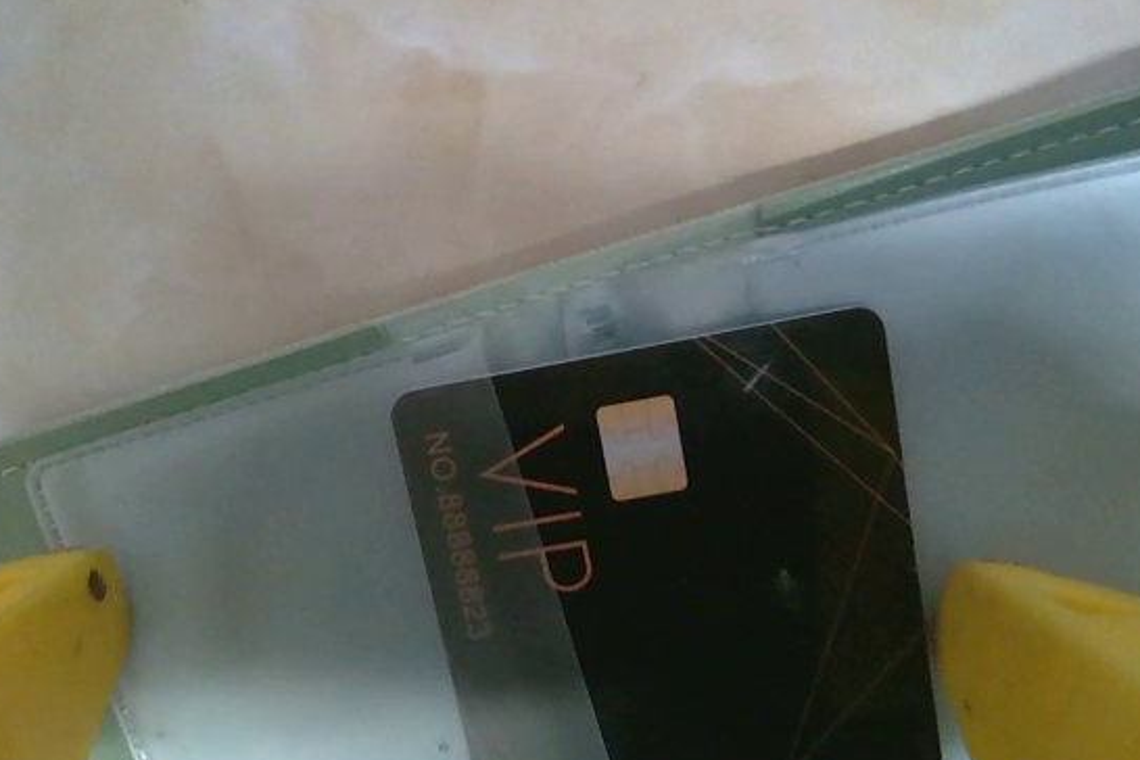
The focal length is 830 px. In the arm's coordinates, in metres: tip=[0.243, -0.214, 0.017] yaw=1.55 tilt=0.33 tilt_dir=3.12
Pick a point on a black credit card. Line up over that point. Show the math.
Black credit card: pixel (725, 562)
Spot straight below the gripper: (529, 596)
Error right in the picture ~ 0.022 m
Error up in the picture ~ 0.004 m
Picture right, in the arm's axes = (cos(yaw), sin(yaw)) = (cos(1.55), sin(1.55)) = (0.021, 1.000)
Picture up, in the arm's axes = (-sin(yaw), cos(yaw)) = (-1.000, 0.021)
Move = error right * picture right + error up * picture up = 0.022 * (0.021, 1.000) + 0.004 * (-1.000, 0.021) = (-0.004, 0.022) m
Goal = tip + move = (0.243, -0.214) + (-0.004, 0.022) = (0.239, -0.192) m
Distance to move = sqrt((-0.004)**2 + 0.022**2) = 0.022 m
Lined up before moving (within 0.02 m)? 0.022 >= 0.02, so no
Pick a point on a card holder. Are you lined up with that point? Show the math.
Card holder: pixel (266, 385)
Spot straight below the gripper: (529, 596)
Error right in the picture ~ -0.029 m
Error up in the picture ~ 0.023 m
Picture right, in the arm's axes = (cos(yaw), sin(yaw)) = (cos(1.55), sin(1.55)) = (0.021, 1.000)
Picture up, in the arm's axes = (-sin(yaw), cos(yaw)) = (-1.000, 0.021)
Move = error right * picture right + error up * picture up = -0.029 * (0.021, 1.000) + 0.023 * (-1.000, 0.021) = (-0.024, -0.029) m
Goal = tip + move = (0.243, -0.214) + (-0.024, -0.029) = (0.219, -0.243) m
Distance to move = sqrt((-0.024)**2 + (-0.029)**2) = 0.038 m
Lined up (within 0.02 m)? 0.038 >= 0.02, so no
